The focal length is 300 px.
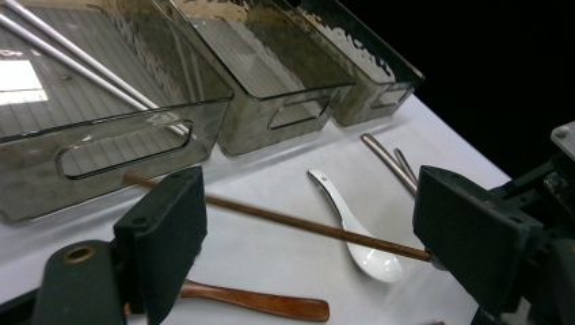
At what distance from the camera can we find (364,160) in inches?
14.78

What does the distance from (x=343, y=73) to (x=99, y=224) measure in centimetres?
27.7

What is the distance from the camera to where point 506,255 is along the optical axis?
0.066 meters

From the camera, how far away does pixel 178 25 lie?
268 mm

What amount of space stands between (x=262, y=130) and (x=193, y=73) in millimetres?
80

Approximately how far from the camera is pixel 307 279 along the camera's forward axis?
0.237 metres

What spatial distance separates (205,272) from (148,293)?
15.2 cm

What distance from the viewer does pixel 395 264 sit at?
0.260m

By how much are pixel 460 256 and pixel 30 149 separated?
190 millimetres

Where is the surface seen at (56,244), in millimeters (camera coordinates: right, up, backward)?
(-143, -51, -181)

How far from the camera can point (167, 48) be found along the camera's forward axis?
0.279 m

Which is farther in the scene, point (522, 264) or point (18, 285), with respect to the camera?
point (18, 285)

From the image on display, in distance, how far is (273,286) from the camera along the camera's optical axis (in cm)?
22.2

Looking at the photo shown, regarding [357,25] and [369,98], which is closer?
[369,98]

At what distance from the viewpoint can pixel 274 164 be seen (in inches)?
12.01

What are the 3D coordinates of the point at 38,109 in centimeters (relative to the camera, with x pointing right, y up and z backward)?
(-19.8, 4.3, -23.3)

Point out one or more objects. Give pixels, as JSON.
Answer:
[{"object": "stick", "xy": [305, 225]}]

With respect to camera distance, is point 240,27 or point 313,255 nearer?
point 313,255
